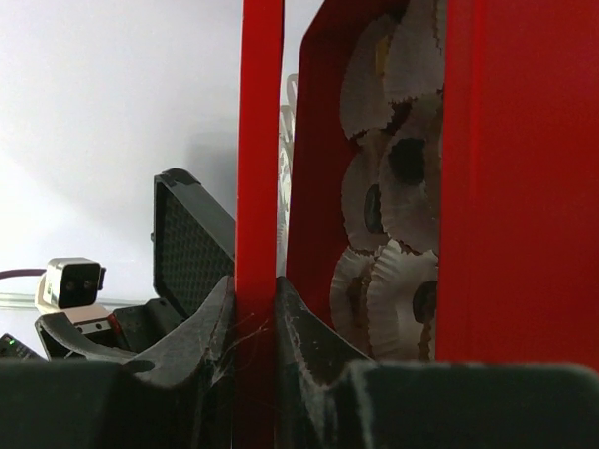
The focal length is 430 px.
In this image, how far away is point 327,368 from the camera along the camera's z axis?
7.3 centimetres

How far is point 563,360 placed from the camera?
0.507 ft

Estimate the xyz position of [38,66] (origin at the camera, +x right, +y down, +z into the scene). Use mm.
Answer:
(-325, -197, 504)

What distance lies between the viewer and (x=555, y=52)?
0.161 metres

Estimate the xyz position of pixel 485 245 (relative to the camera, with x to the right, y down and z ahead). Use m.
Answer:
(0.061, 0.007, 0.147)

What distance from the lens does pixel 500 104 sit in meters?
0.152

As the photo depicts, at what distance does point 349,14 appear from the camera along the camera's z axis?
30.8cm

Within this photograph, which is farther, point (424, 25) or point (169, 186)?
point (169, 186)

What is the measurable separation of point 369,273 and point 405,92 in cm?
11.9

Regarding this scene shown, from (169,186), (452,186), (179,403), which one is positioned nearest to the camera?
(179,403)

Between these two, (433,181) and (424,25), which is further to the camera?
(424,25)

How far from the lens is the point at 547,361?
153 mm

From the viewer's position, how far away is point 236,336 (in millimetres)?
114

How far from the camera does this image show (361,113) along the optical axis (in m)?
0.322

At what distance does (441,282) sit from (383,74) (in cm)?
19.7

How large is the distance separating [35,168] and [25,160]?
0.021 meters

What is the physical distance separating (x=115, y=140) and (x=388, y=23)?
0.463m
